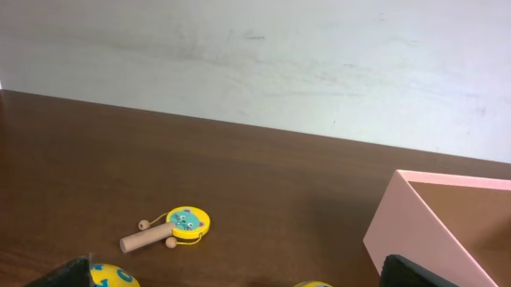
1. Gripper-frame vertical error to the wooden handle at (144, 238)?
Down by 0.129 m.
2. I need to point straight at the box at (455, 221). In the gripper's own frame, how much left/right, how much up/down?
Right by 0.252 m, down by 0.141 m.
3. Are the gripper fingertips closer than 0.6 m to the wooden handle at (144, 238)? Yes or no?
Yes.
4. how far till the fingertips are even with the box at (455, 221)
About 0.216 m.
